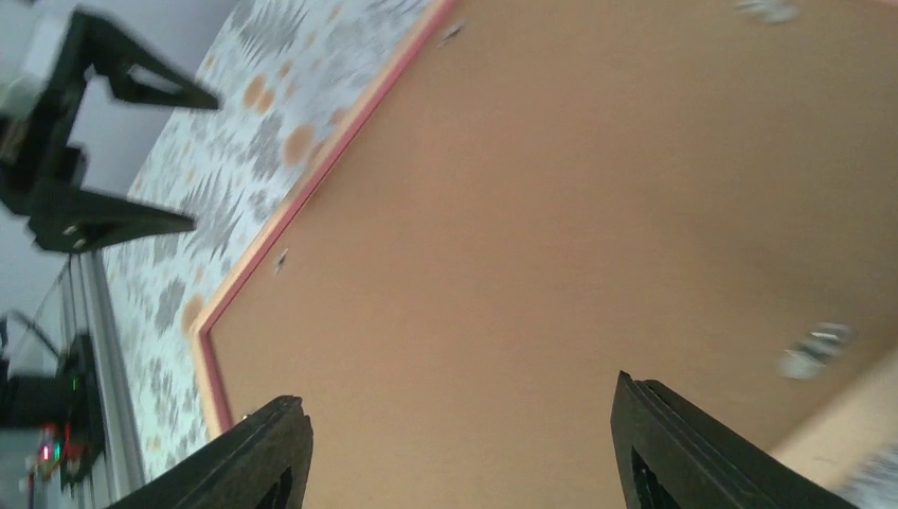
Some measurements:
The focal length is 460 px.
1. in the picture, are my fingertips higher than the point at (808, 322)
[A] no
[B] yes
A
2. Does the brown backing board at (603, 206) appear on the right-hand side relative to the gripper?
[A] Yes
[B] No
A
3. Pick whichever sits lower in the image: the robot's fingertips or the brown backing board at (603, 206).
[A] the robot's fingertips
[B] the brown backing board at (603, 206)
A
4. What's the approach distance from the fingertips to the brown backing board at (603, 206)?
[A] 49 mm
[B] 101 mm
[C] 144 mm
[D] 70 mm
C
